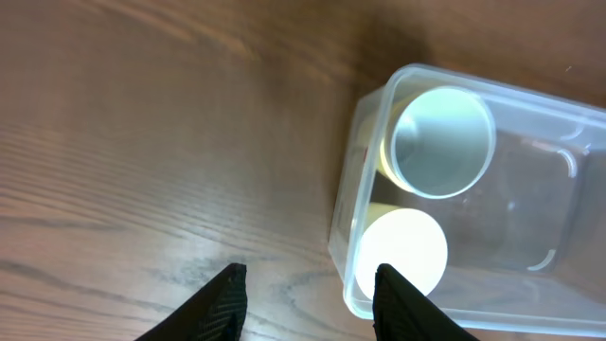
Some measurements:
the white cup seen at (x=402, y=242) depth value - 23.4 cm
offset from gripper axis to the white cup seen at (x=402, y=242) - 7.5 cm right, then 7.8 cm down
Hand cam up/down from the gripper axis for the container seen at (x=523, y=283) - Down
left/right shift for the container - 26.8 cm right
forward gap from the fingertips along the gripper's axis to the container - 20.6 cm
